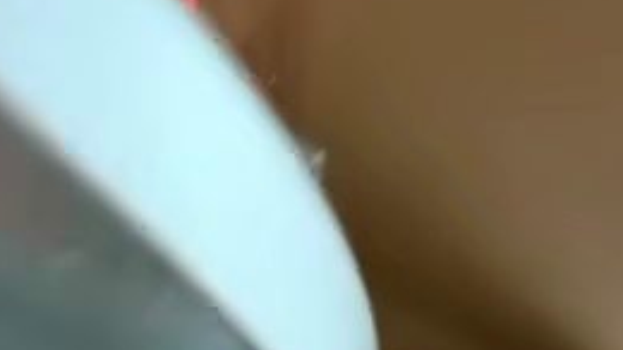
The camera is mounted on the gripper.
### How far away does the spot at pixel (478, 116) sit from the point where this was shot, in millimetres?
869 millimetres or so.

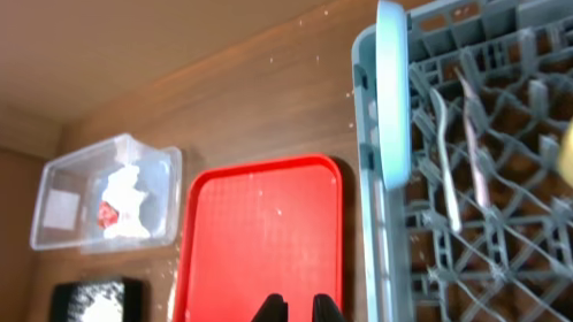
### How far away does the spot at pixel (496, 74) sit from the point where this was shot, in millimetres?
409 millimetres or so.

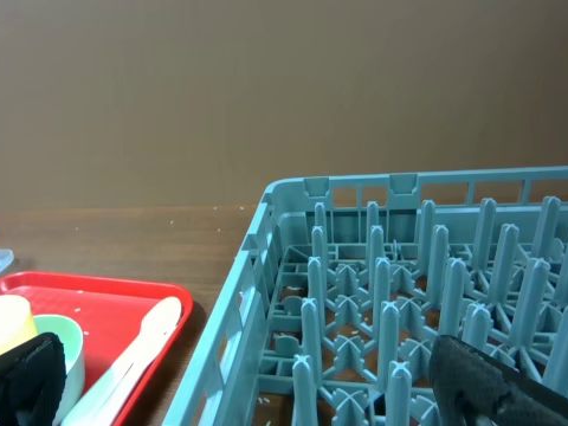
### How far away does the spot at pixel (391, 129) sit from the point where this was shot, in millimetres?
571 millimetres or so.

